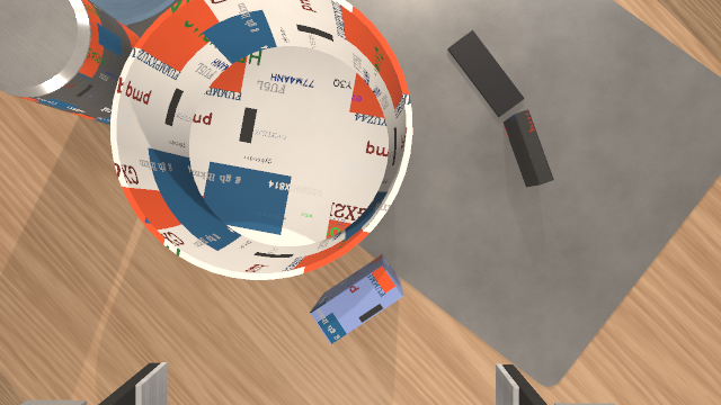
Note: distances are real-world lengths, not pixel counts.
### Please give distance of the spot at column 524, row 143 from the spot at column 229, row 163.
21.0 centimeters

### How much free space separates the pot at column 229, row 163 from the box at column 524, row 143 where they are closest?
7.5 centimeters

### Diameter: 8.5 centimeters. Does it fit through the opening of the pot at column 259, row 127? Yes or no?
yes

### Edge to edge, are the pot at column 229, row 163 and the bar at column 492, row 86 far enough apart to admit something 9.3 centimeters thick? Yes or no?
no

